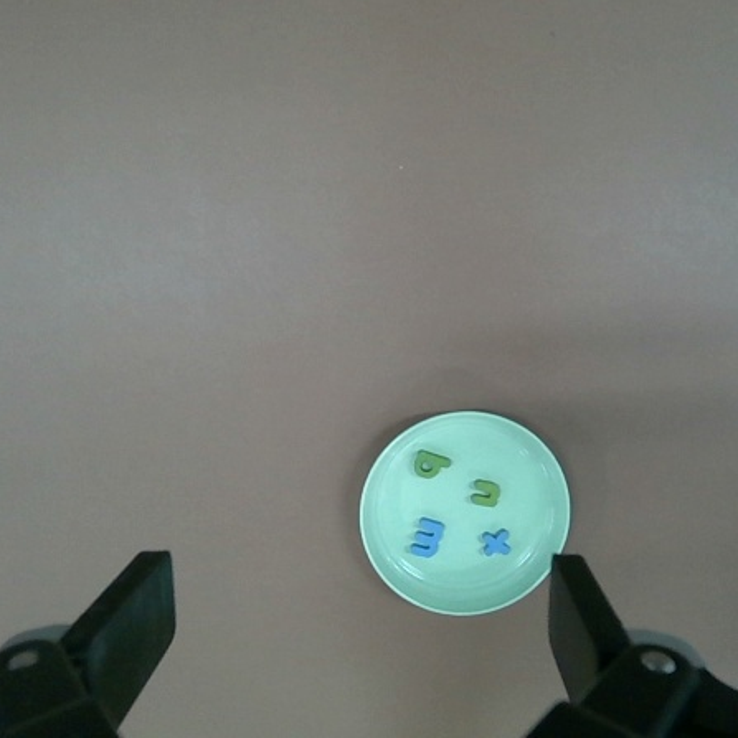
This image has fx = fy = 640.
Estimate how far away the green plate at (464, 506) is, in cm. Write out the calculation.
True size ≈ 20.1 cm
Opposite edges: (391, 587), (539, 439)
Size in the image = √((539 − 391)² + (587 − 439)²) = 209 px
Depth = focal length × true size / size in the image = 640 × 20.1 / 209 = 61.6 cm
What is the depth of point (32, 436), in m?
0.60
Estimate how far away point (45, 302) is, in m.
0.59
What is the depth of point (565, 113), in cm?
60.2
